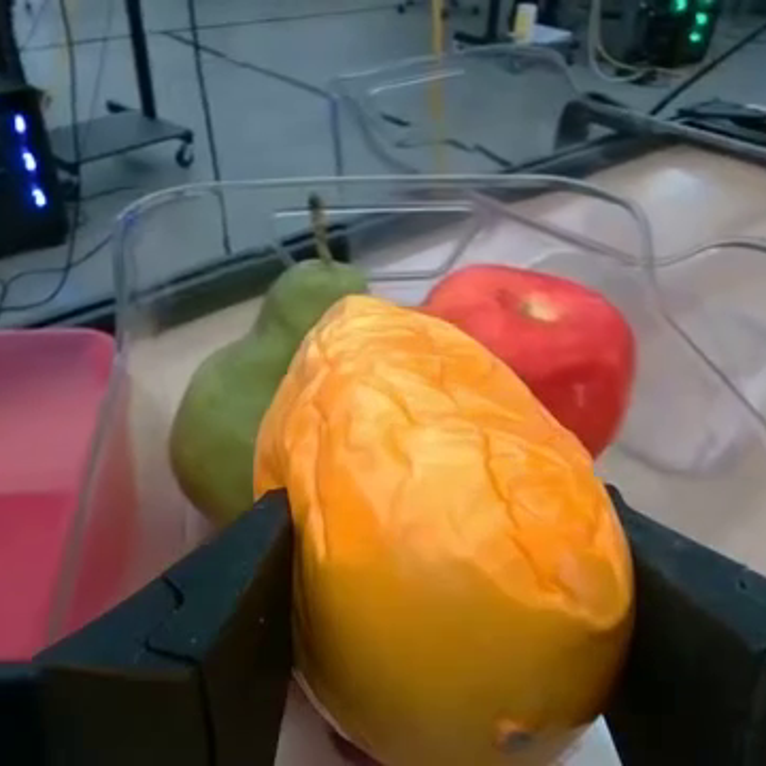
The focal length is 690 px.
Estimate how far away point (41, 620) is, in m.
0.219
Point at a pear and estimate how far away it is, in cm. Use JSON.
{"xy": [235, 381], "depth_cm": 21.7}
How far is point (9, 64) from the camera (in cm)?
216.6
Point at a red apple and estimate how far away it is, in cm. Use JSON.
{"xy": [547, 322], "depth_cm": 21.0}
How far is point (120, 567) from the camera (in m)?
0.237
